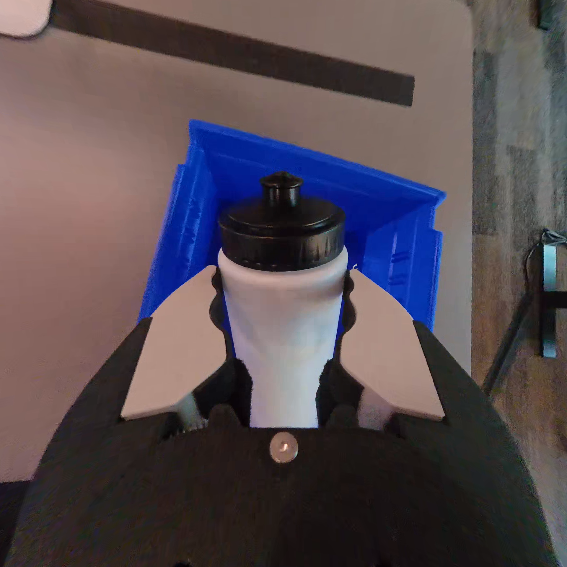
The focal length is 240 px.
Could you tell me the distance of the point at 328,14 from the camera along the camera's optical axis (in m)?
0.314

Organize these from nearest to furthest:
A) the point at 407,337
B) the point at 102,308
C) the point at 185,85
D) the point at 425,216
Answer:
the point at 407,337 < the point at 425,216 < the point at 102,308 < the point at 185,85

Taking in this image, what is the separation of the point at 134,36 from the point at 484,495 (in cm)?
44.0

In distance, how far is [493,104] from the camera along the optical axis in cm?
124.4

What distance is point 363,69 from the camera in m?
0.317

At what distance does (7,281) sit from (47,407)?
4.98 inches

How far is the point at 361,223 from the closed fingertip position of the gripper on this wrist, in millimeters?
166

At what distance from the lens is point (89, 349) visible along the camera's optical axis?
0.236 metres

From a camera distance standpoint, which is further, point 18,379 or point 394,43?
point 394,43

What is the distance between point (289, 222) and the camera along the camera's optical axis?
10.1 cm

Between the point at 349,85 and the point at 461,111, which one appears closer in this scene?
the point at 349,85

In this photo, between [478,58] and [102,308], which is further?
[478,58]

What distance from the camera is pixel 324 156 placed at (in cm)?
18.5

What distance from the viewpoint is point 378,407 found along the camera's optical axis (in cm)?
6.3

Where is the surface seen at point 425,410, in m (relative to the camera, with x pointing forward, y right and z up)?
(0.061, 0.037, -0.033)

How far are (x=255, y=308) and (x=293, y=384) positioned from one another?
0.059 m

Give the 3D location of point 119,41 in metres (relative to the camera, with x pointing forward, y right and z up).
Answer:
(0.264, -0.183, 0.269)

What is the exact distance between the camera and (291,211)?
0.109m

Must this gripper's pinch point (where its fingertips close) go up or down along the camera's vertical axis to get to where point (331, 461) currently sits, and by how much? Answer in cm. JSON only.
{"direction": "down", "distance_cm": 4.4}

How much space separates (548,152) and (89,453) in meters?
2.053

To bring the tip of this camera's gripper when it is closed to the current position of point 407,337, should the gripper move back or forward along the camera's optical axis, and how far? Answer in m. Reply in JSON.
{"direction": "back", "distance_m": 0.062}

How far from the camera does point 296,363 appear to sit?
0.447ft

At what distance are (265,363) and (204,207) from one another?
6.12 inches

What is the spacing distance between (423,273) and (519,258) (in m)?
1.470

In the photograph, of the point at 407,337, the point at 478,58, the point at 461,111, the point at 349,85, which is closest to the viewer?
the point at 407,337

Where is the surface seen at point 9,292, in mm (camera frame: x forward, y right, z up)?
(228, -263, -9)

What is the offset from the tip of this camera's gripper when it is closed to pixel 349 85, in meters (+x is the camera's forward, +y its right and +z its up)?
(0.167, 0.088, 0.251)
